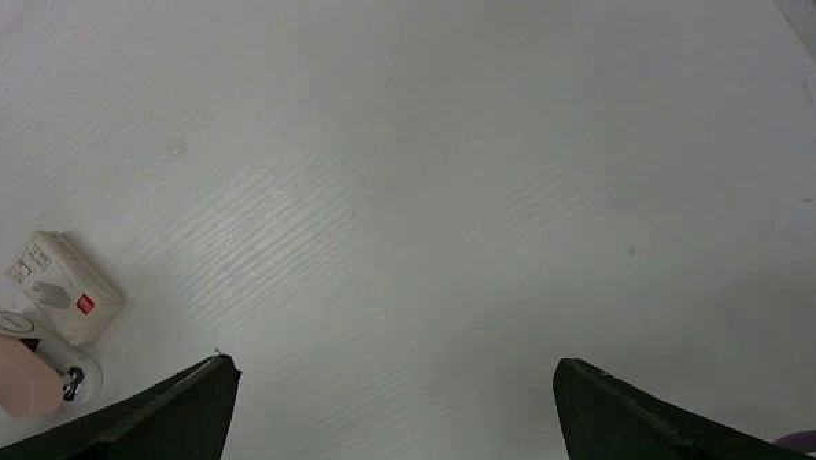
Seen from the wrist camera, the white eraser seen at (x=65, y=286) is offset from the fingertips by 16.3 cm to the left.
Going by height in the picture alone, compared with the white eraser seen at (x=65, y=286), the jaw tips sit lower.
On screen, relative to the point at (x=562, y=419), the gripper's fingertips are higher.
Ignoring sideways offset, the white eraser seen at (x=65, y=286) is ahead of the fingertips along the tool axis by 9.5 cm.
